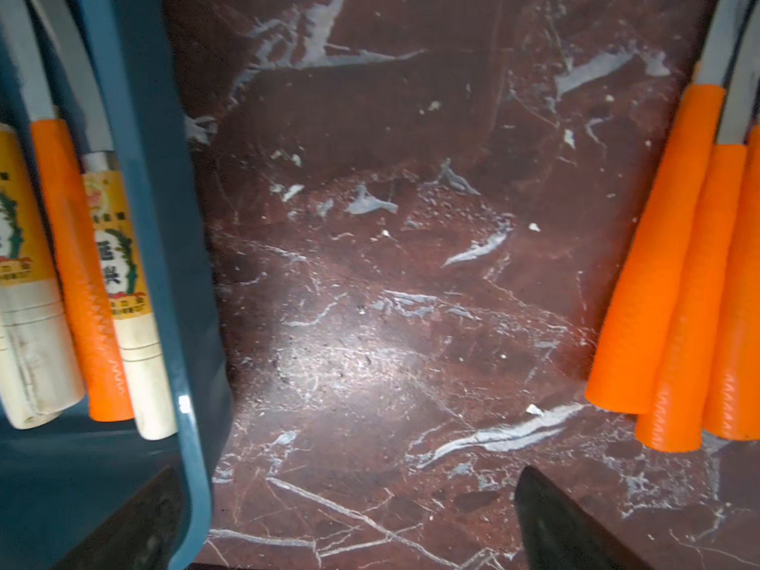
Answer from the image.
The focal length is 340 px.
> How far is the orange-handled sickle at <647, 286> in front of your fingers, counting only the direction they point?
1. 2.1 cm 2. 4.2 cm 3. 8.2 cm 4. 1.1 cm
3
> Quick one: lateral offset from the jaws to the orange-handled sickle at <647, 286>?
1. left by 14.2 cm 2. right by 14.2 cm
2
